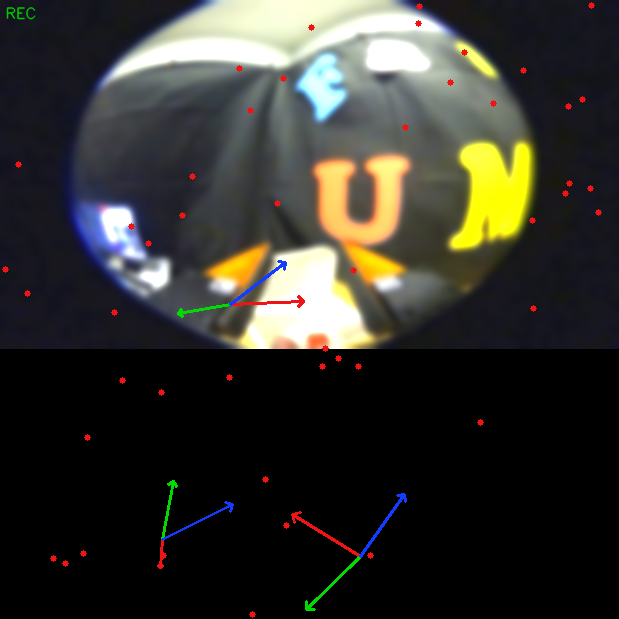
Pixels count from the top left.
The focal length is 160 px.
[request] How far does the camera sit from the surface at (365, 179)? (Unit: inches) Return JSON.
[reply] {"estimate_in": 17.2}
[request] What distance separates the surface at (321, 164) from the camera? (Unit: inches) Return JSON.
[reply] {"estimate_in": 21.5}
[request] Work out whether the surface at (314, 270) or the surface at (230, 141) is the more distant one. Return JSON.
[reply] {"estimate": "surface at (230, 141)"}
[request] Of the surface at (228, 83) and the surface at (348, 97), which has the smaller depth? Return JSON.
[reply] {"estimate": "surface at (348, 97)"}
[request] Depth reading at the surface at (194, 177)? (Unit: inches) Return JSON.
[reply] {"estimate_in": 21.9}
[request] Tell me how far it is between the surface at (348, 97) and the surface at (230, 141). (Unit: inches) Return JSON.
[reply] {"estimate_in": 21.1}
